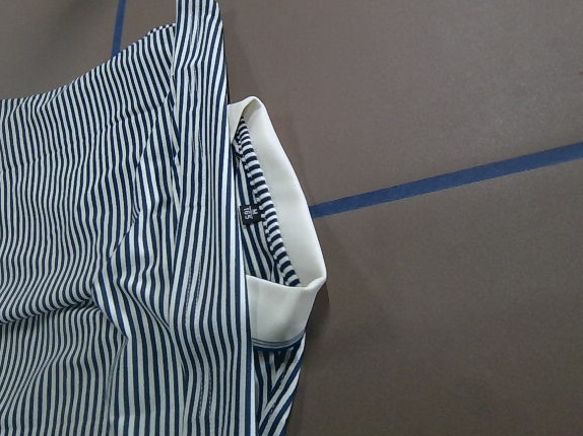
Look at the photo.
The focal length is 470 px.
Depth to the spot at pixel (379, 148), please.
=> About 12.4 inches from the camera.
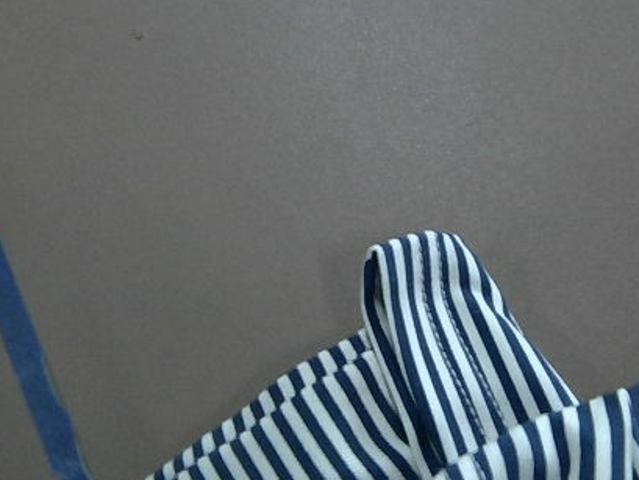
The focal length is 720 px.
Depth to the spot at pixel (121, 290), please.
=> About 8.8 inches from the camera.
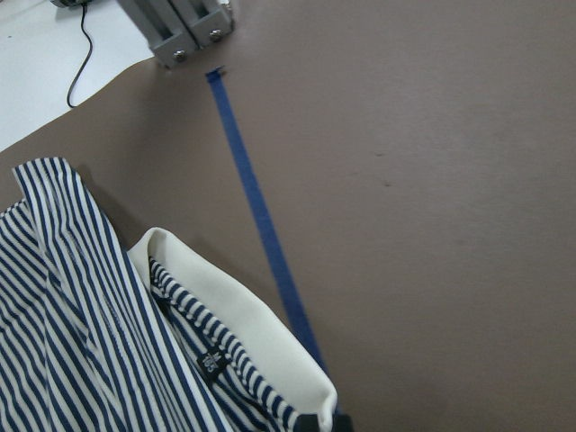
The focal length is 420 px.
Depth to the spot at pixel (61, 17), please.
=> About 27.2 inches from the camera.
